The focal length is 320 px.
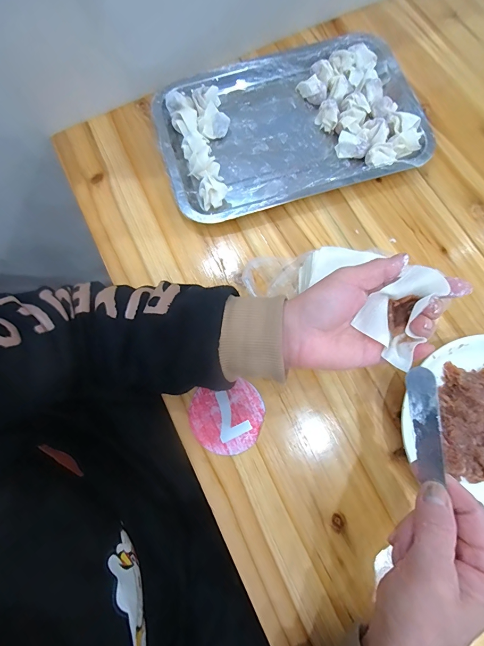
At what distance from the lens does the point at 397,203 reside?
0.375 metres

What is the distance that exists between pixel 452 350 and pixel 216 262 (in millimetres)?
255

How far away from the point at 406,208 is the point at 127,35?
36.6 centimetres

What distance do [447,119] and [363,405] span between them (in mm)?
371

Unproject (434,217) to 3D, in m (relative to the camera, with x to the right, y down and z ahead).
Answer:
(0.222, -0.121, 0.370)

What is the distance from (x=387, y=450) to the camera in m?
0.309

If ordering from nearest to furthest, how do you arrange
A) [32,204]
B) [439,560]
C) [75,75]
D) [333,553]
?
[439,560]
[333,553]
[75,75]
[32,204]

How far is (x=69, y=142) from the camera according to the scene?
0.403 meters

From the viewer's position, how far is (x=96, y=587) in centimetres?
19.8

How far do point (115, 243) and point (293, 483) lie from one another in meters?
0.317

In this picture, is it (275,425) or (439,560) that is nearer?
(439,560)

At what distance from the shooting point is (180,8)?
360 millimetres

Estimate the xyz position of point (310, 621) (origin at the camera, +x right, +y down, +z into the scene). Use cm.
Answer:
(5.9, 25.7, 27.7)

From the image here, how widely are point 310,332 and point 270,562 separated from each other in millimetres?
211

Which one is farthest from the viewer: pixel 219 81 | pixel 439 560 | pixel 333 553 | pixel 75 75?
pixel 219 81

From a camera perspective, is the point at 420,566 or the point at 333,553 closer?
the point at 420,566

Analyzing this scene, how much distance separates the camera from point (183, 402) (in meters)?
0.322

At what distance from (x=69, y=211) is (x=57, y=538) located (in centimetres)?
47.4

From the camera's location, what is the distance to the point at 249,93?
40.8 cm

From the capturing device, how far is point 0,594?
15.6 centimetres

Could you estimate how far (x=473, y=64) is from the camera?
1.403ft

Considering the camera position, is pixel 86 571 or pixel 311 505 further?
pixel 311 505

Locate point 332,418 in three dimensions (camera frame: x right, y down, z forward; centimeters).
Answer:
(9.0, 9.5, 31.9)
